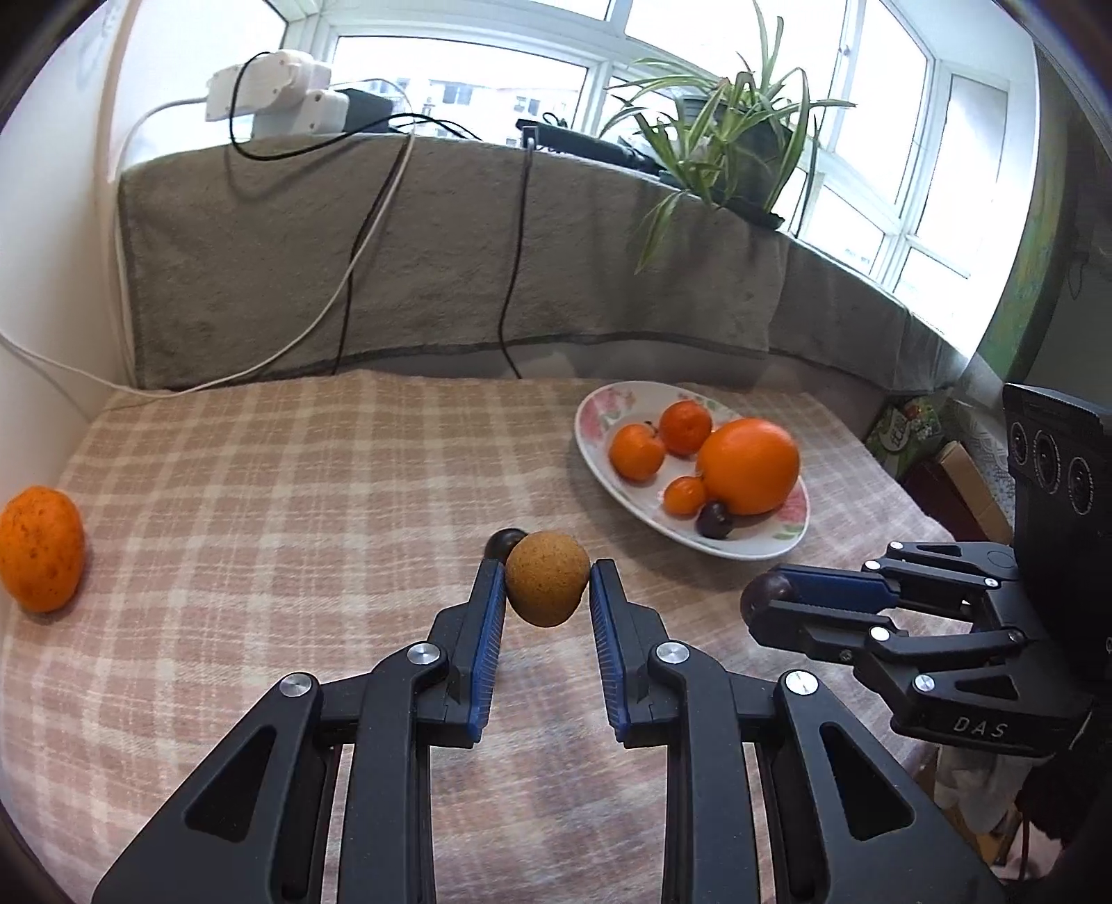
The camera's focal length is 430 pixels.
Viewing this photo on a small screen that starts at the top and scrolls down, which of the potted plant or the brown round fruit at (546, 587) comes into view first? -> The potted plant.
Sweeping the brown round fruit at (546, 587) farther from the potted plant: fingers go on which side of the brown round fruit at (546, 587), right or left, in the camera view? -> Right.
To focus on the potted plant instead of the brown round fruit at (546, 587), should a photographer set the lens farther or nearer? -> Farther.
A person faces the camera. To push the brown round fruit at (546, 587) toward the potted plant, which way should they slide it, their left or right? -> Left.
